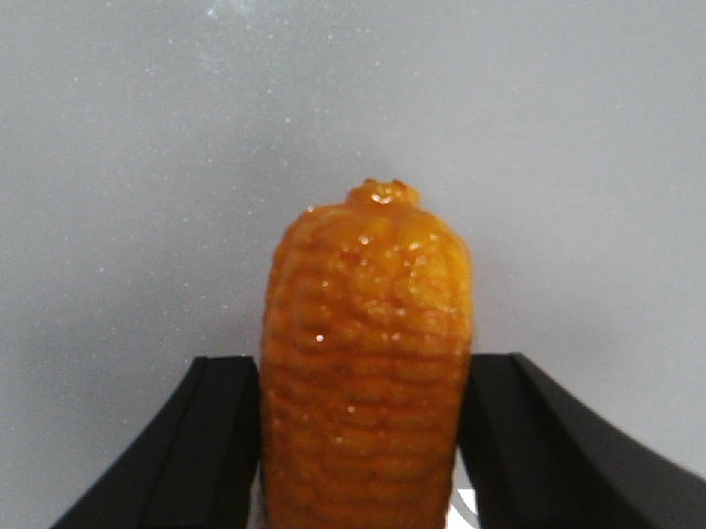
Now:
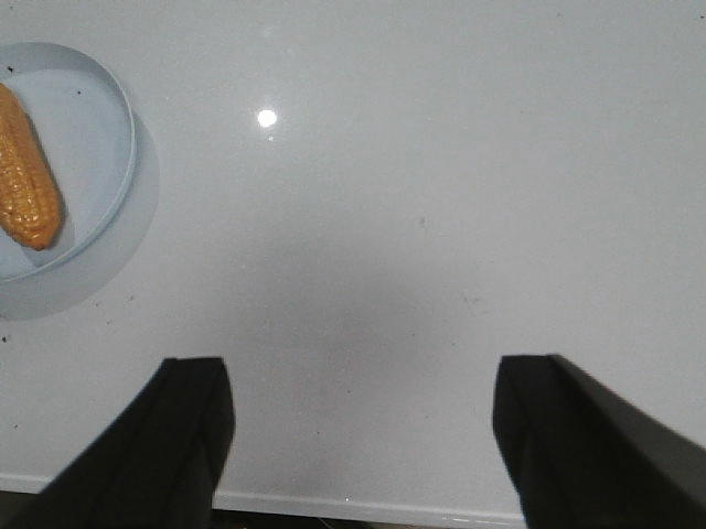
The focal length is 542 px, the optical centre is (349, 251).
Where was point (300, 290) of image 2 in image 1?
out of view
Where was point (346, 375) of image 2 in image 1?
out of view
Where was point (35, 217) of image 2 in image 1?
out of view
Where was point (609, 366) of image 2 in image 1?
out of view
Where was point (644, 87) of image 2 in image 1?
out of view
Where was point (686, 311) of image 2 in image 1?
out of view
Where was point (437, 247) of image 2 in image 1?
out of view
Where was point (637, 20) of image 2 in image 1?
out of view
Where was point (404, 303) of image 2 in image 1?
out of view
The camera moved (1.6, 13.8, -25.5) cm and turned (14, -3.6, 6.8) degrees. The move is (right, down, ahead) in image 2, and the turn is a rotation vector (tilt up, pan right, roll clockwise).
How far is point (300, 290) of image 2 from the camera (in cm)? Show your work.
Same point in image 1: out of view, so can't triangulate
Estimated depth ≈ 36.0 cm
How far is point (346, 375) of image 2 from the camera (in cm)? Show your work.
Same point in image 1: out of view, so can't triangulate
Estimated depth ≈ 34.3 cm
